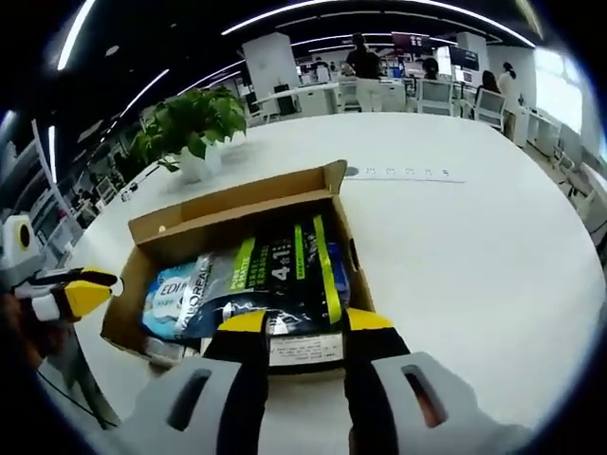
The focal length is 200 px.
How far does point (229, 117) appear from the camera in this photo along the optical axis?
1.566 ft

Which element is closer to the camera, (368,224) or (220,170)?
(368,224)

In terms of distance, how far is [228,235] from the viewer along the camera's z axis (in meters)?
0.22

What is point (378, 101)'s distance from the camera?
2.10m

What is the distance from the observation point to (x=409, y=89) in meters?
2.08

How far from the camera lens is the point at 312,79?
4.25 meters

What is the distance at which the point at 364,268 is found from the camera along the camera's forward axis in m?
0.23

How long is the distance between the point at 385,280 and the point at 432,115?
865 millimetres

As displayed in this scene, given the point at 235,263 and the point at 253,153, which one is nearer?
the point at 235,263

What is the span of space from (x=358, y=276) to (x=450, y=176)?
34.8 centimetres

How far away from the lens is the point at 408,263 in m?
0.22

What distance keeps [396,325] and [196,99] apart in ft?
2.03

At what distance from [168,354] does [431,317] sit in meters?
0.29

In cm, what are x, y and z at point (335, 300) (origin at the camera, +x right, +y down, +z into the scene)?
(2.1, 5.3, 13.1)

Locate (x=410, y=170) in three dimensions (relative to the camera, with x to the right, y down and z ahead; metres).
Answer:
(0.219, -0.112, 0.362)

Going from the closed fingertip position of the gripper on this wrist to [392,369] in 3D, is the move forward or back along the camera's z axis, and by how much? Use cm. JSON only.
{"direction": "back", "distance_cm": 7.7}

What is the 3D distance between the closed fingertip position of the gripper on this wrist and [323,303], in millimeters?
5

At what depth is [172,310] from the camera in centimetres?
16.8

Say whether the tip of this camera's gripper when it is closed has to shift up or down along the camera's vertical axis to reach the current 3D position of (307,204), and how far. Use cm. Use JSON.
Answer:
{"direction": "up", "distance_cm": 7.5}

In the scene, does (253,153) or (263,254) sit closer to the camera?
(263,254)

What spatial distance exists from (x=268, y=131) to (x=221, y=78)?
5.58 m

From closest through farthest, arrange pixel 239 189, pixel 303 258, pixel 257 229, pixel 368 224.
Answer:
pixel 303 258 < pixel 257 229 < pixel 368 224 < pixel 239 189

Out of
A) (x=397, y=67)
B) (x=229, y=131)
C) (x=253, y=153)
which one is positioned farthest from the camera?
(x=397, y=67)

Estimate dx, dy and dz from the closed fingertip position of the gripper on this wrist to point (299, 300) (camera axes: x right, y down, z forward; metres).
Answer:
(-0.015, 0.000, 0.011)

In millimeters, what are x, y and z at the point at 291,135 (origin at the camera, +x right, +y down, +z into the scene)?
(-46, -326, 681)

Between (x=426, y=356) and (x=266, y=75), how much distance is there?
19.234 feet

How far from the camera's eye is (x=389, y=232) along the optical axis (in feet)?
0.85
